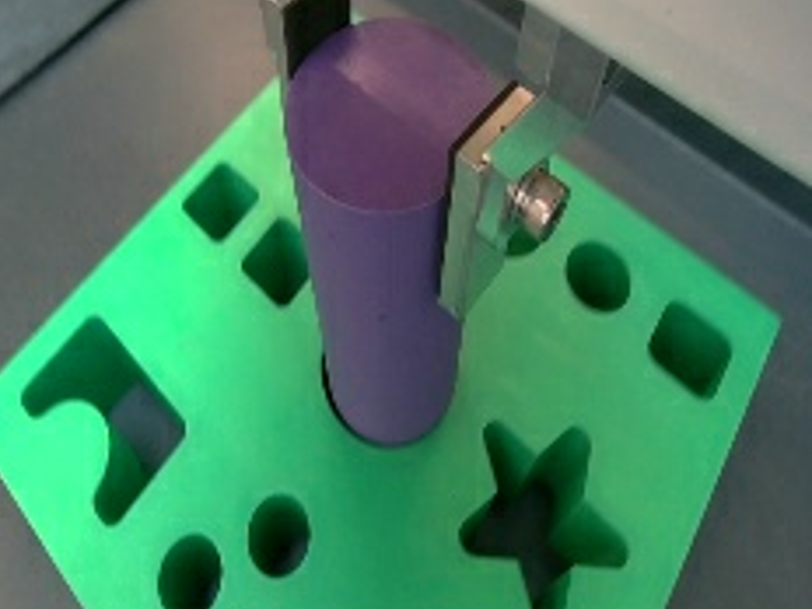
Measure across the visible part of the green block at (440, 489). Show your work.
Physical size ≈ 24.6 cm
Edges: (44, 329), (670, 583)
Size in the image = √((670 - 44)² + (583 - 329)²) = 676 px
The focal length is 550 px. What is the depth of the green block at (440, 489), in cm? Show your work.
Distance = focal length · physical size / size in the image = 550 · 24.6 / 676 = 20.0 cm
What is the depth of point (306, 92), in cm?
13.0
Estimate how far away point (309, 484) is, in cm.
19.7
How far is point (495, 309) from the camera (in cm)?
22.1
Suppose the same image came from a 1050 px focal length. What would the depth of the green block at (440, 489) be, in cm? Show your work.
Distance = focal length · physical size / size in the image = 1050 · 24.6 / 676 = 38.2 cm
